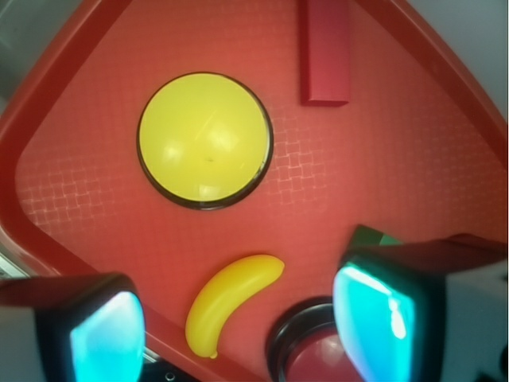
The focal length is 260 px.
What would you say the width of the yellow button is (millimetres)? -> 73 mm
